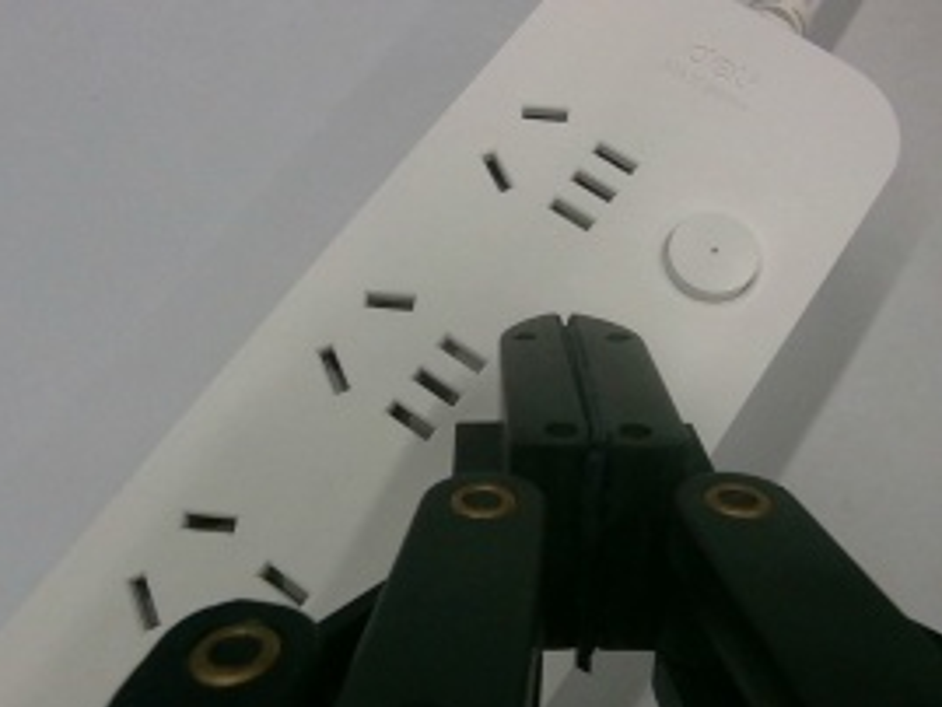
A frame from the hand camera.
Question: Please work out how wide the round white push-button is.
Answer: 0.014 m

Question: Range to the round white push-button?
Answer: 0.119 m

